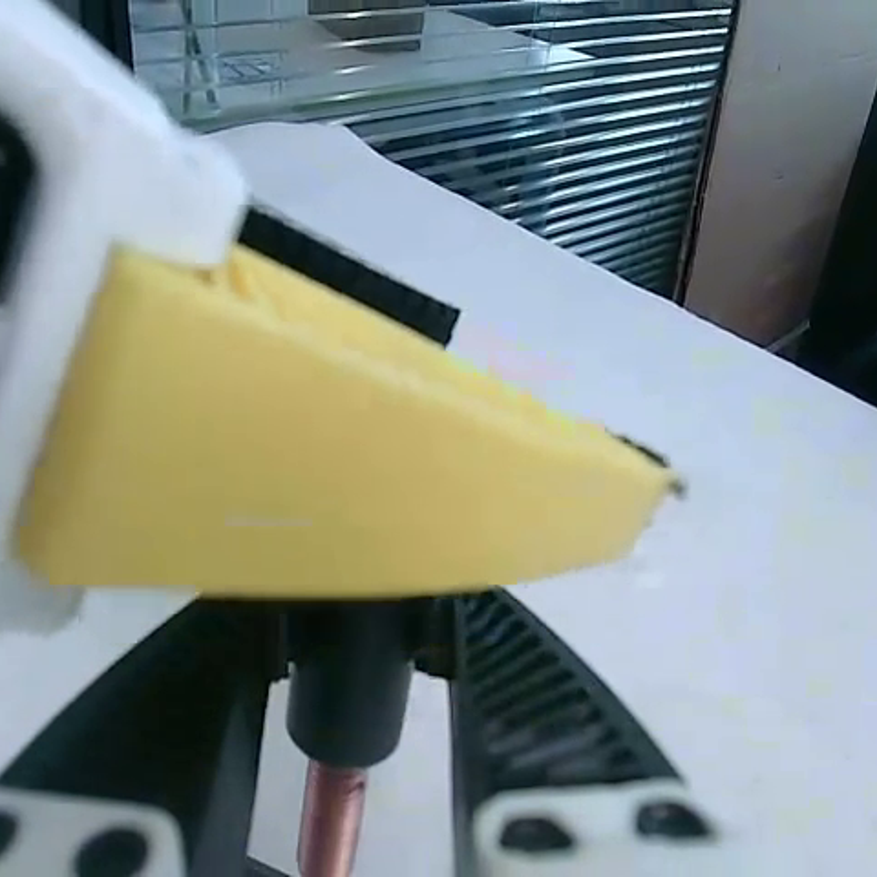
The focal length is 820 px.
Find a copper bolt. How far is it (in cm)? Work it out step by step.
Position in the image: (329, 824)
Opposite edges: (303, 817), (361, 824)
Apparent size = √((361 - 303)² + (824 - 817)²) = 58 px
Real size ≈ 1.0 cm
Distance = focal length · real size / apparent size = 820 · 1.0 / 58 = 14.1 cm
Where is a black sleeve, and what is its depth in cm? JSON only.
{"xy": [349, 702], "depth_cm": 12.4}
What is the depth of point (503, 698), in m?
0.094
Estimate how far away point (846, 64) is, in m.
1.352
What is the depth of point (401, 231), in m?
0.583
